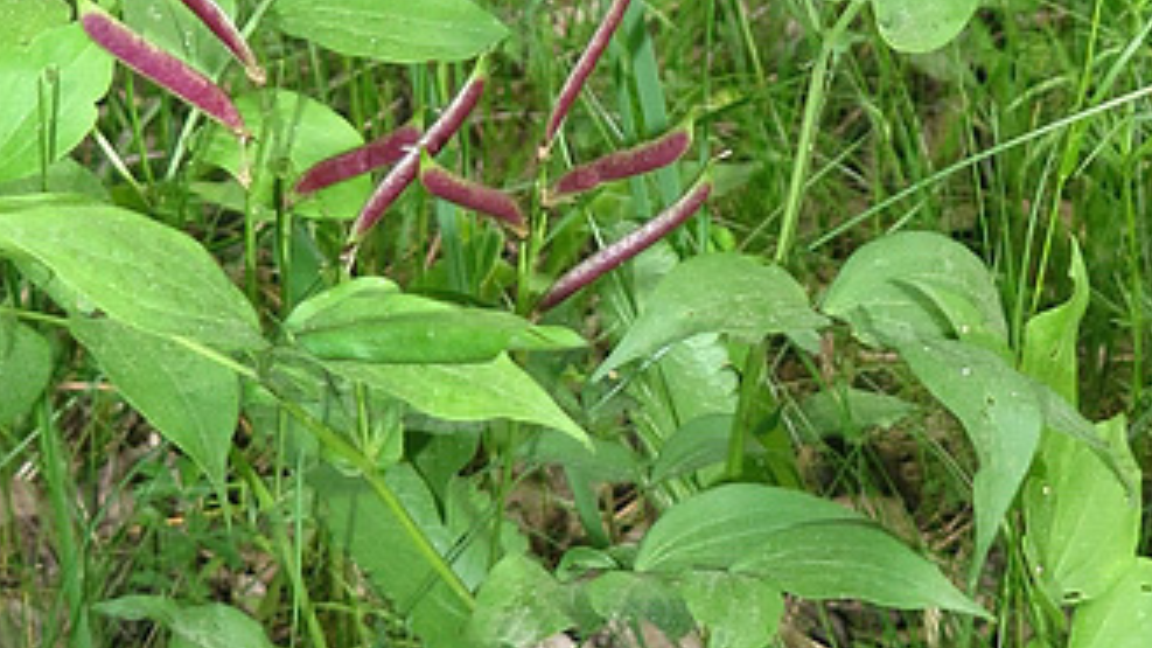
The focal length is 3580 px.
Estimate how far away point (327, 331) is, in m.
0.61
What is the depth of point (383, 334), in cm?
60.5
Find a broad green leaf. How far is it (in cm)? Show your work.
Pixel: (796, 548)
Edge pixels: (656, 520), (975, 604)
Size in pixels = √((975 − 656)² + (604 − 520)²) = 330 px
Physical size ≈ 6.3 cm
Distance from the camera = focal length × physical size / size in pixels = 3580 × 6.3 / 330 = 68.3 cm
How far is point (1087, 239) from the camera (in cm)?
85.6
